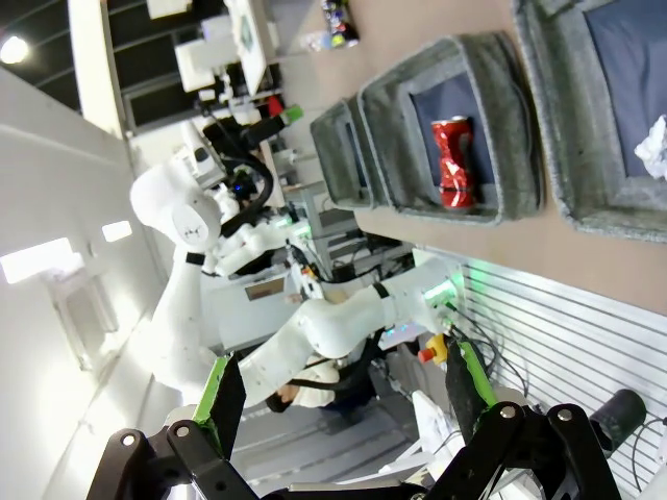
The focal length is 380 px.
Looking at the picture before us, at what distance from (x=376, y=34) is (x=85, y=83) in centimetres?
591.6

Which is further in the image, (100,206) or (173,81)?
(173,81)

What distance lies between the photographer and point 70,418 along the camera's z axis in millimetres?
1851

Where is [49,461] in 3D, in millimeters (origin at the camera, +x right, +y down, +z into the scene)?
(-1571, 1129, 1463)

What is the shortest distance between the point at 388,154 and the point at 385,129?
0.141ft

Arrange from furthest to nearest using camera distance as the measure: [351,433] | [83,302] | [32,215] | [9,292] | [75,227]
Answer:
[351,433] > [75,227] > [83,302] > [32,215] > [9,292]

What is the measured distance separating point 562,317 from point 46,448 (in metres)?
2.401

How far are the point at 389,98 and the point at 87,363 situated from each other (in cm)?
271.7

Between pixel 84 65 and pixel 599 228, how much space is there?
255.73 inches

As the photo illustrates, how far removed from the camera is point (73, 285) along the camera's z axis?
8.107ft

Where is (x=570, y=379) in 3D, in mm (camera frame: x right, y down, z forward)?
(458, 232, 606)

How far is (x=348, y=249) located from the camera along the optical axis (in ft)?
9.069

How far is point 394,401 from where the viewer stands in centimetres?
465.8

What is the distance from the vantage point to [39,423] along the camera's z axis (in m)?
1.530

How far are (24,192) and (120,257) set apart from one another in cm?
181.8

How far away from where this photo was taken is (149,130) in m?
5.340

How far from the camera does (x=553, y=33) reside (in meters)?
0.267

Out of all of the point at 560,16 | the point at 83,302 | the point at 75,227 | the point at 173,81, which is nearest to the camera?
the point at 560,16

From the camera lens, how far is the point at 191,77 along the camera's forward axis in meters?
4.097

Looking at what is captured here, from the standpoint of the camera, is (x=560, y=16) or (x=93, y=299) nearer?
(x=560, y=16)

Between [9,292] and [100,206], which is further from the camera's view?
[100,206]

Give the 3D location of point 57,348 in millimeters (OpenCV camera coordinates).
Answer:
(-1811, 590, 2007)

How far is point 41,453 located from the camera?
1.428 m
